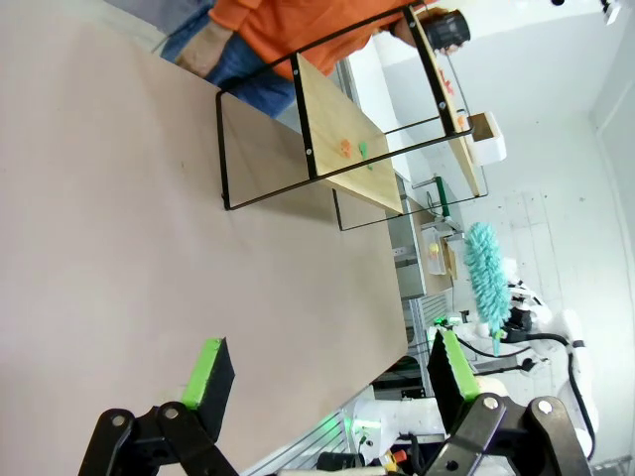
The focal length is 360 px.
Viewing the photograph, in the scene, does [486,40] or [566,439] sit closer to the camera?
[566,439]

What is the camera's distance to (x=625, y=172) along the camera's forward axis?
210.9 centimetres

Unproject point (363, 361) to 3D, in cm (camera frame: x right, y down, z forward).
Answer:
(9.5, 26.2, 84.7)

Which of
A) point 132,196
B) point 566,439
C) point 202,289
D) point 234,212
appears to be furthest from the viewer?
point 234,212

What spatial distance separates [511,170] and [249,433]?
9.946 feet

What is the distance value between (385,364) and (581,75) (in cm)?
256.1

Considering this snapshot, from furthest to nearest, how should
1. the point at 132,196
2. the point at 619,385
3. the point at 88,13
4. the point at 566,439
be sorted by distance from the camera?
the point at 619,385, the point at 88,13, the point at 132,196, the point at 566,439

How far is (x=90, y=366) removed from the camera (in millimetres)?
281

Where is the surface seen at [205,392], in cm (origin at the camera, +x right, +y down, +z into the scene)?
(-3.8, 4.4, 10.4)

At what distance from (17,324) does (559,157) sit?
3.400 m

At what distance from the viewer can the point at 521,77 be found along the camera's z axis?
204.1 centimetres

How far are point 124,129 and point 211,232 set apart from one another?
18.6 cm

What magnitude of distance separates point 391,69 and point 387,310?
1.573 m

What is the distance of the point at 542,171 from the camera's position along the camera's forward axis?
8.613 feet

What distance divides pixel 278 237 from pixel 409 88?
6.270ft

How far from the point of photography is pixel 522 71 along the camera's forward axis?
1977 mm

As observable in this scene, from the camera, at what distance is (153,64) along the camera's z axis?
0.433 metres

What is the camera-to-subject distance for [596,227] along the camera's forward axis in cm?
236.1

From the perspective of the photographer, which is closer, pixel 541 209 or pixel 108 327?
pixel 108 327

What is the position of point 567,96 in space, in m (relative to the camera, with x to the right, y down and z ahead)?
(1.935, -1.260, 2.203)

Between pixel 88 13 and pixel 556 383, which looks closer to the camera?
pixel 88 13

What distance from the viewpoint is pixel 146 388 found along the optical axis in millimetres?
331

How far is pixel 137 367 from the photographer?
32.9cm
